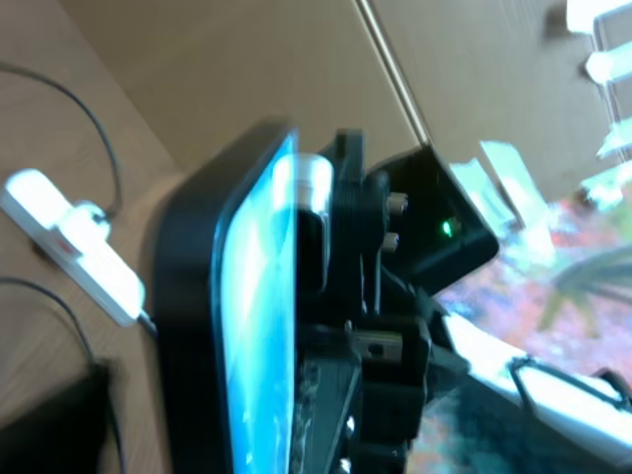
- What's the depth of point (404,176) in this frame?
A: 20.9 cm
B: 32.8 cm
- A: 20.9 cm
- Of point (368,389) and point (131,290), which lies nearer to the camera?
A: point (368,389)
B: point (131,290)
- A: point (368,389)
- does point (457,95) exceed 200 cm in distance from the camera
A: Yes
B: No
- B: No
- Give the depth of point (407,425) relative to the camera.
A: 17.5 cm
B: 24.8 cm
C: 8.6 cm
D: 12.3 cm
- A: 17.5 cm
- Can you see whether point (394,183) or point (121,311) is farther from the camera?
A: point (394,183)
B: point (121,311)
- B: point (121,311)
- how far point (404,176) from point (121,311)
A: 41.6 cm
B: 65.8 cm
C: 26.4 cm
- A: 41.6 cm
